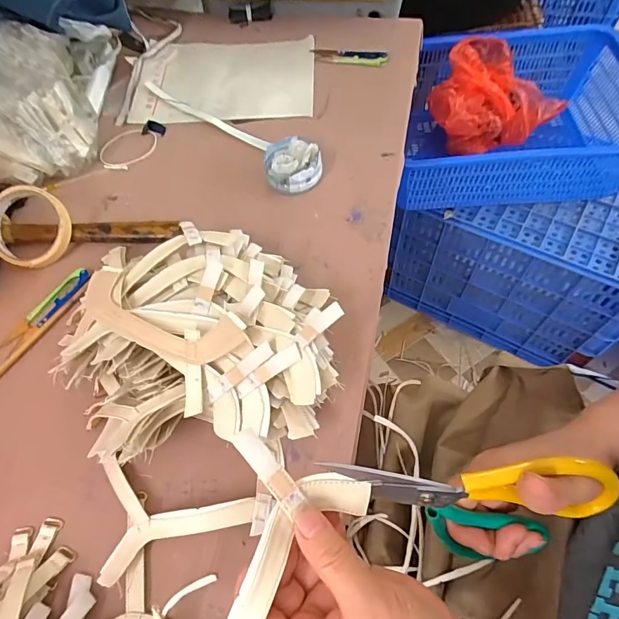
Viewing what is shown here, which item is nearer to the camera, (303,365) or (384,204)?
(303,365)

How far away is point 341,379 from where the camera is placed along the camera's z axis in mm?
402

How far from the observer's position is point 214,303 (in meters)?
0.373

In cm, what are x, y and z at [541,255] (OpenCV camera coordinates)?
(47.4, -10.7, 89.1)

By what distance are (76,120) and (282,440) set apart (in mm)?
468

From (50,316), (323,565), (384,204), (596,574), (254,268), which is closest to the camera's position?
(323,565)

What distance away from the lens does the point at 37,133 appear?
0.509 meters

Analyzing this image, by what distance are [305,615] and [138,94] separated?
2.249ft

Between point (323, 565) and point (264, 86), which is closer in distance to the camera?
point (323, 565)

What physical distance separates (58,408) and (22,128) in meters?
0.335

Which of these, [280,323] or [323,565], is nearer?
[323,565]

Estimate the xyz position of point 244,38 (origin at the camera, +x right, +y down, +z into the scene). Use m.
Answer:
(-0.107, -0.441, 0.728)

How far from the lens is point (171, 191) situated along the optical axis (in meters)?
0.557

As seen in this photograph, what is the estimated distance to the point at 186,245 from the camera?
40.9 cm

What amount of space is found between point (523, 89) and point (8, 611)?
1.111 meters

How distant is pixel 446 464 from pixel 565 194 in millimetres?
749

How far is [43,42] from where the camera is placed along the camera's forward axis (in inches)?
20.14

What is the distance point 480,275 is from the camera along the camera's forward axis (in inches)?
40.20

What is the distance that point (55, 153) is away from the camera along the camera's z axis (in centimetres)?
52.8

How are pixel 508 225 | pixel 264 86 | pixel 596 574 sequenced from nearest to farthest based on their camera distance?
pixel 596 574 → pixel 264 86 → pixel 508 225

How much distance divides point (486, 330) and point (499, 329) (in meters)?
0.035

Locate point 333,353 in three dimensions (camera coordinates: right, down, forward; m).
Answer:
(0.023, 0.045, 0.418)

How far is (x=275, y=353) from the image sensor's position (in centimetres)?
34.5
